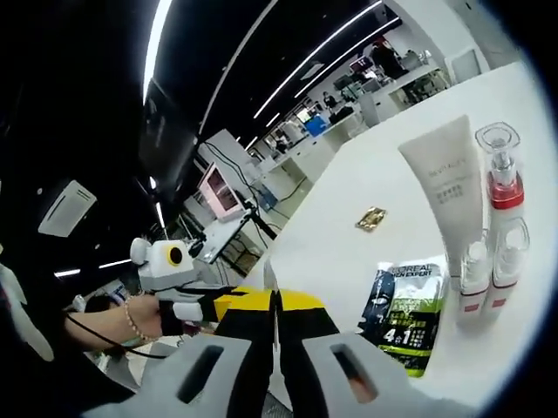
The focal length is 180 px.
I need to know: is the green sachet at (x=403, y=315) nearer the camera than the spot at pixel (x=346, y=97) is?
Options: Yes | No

Yes

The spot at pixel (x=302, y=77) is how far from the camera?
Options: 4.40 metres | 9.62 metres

4.40 metres

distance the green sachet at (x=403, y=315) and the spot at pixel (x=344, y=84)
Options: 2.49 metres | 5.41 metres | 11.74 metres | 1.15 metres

5.41 metres

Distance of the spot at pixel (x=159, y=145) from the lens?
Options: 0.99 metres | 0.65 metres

0.65 metres

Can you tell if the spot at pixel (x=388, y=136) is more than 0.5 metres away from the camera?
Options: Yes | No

Yes

